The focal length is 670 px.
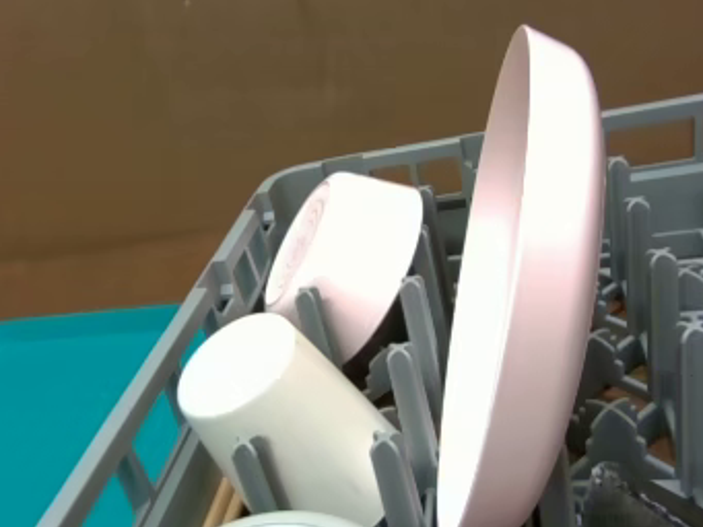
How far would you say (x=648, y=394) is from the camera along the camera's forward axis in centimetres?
35.0

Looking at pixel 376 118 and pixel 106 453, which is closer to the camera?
pixel 106 453

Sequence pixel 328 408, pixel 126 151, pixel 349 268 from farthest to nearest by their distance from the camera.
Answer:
1. pixel 126 151
2. pixel 349 268
3. pixel 328 408

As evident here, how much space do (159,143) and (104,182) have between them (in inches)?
3.45

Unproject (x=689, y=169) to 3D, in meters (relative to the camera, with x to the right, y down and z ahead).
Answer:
(0.199, -0.056, 0.427)

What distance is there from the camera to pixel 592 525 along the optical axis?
98 millimetres

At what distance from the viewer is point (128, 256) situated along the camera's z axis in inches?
27.06

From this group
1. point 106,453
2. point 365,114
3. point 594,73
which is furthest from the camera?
point 365,114

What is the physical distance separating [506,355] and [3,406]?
43.3 cm

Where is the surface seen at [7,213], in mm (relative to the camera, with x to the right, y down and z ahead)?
(-405, -59, 739)

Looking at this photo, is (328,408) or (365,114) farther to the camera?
(365,114)

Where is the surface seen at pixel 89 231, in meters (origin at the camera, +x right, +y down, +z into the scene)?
(-0.297, -0.036, 0.727)

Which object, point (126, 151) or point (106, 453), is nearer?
point (106, 453)

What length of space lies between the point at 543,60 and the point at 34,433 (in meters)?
0.399

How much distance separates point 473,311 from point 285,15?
0.347m

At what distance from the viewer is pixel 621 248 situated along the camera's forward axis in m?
0.412

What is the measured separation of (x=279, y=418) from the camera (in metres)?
0.256

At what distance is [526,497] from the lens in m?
0.184

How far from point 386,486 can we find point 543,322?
0.340ft

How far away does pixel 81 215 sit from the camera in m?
0.716

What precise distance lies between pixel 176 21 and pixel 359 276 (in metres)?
0.362

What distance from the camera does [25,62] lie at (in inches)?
24.73

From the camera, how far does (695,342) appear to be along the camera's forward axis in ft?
0.842
